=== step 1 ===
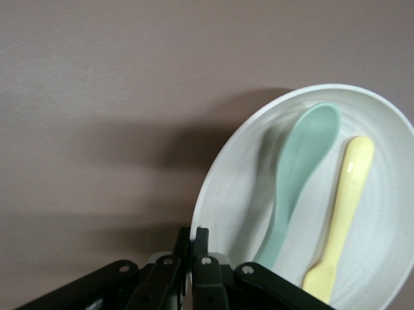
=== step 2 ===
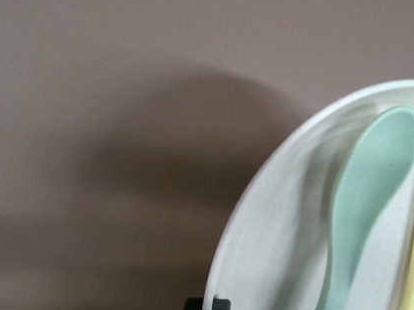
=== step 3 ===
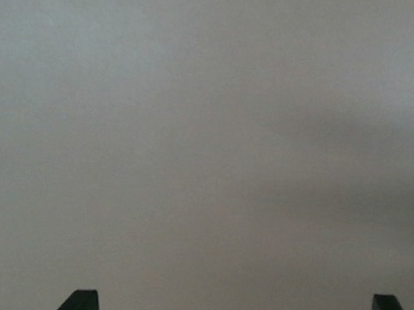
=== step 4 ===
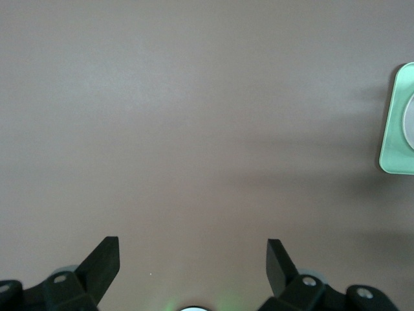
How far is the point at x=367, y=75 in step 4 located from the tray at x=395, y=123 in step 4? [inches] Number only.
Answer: 5.4
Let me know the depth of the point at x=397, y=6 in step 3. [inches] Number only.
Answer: 21.2
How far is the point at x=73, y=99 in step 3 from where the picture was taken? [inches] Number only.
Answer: 22.3
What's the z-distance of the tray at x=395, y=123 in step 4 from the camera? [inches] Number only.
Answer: 23.8
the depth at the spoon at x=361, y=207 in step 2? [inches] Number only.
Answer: 6.8
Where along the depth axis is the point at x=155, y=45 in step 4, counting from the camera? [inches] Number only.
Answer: 22.8
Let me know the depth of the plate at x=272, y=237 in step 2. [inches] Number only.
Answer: 6.7
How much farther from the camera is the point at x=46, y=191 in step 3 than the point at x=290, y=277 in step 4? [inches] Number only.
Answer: 18.5
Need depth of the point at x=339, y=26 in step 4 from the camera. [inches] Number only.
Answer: 22.5
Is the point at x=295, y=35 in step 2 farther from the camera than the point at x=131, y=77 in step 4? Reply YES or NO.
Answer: NO
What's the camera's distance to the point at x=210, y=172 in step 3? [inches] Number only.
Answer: 22.7
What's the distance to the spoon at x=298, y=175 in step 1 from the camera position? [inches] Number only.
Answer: 6.5
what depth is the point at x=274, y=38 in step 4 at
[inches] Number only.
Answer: 22.7
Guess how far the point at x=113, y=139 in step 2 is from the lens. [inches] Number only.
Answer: 8.8
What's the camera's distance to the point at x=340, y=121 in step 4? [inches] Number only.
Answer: 24.1
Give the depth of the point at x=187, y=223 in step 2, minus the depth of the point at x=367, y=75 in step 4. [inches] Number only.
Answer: -13.6
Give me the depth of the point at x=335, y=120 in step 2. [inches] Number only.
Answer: 6.4
